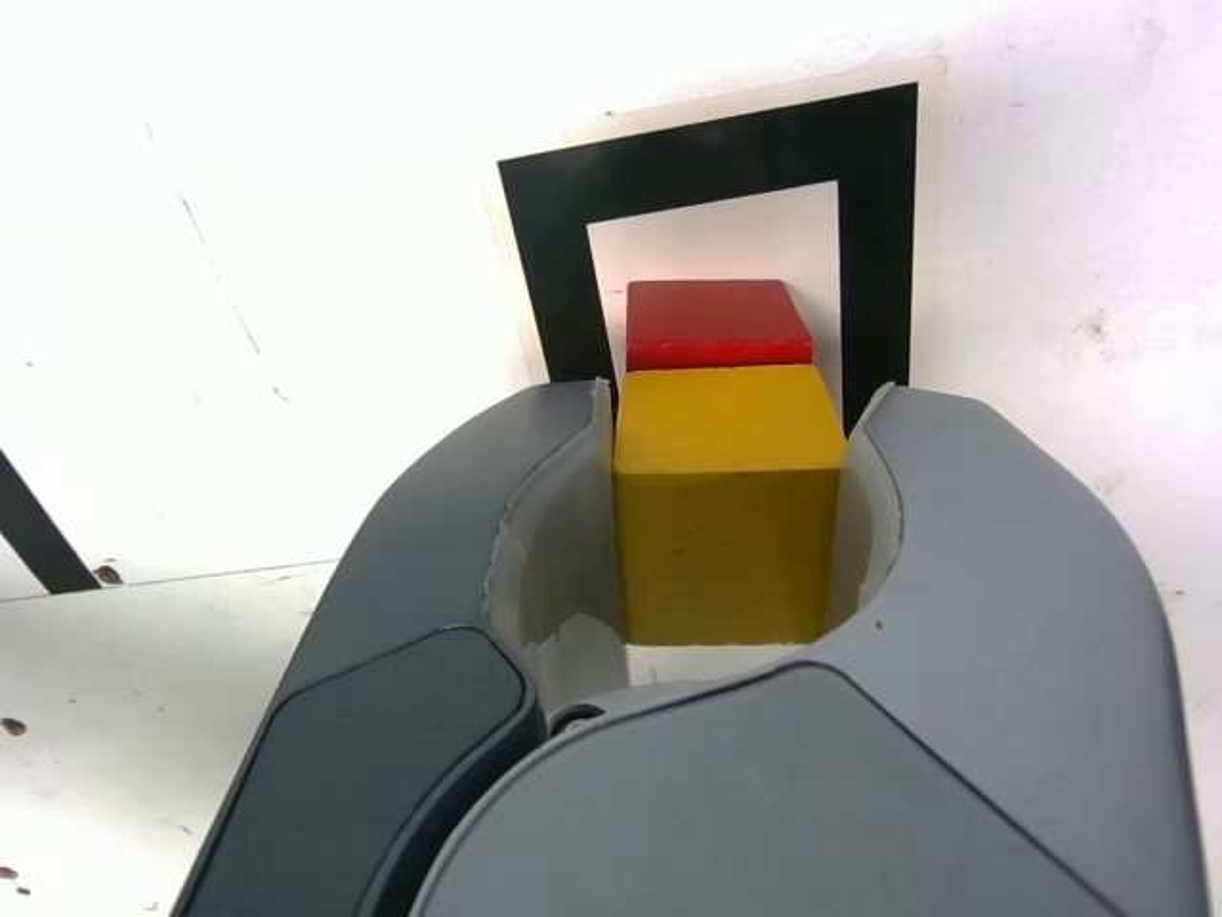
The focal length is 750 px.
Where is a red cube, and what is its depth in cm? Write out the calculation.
Position in the image: (684, 323)
Edges: (627, 325), (804, 325)
Size in pixels = 804 - 627 = 177 px
Actual size ~ 3.9 cm
Distance from the camera = focal length * actual size / size in pixels = 750 * 3.9 / 177 = 16.5 cm
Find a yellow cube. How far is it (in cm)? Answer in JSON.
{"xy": [766, 516], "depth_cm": 11.6}
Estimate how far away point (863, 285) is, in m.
0.191
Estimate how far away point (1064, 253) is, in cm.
18.5
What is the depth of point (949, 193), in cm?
17.8
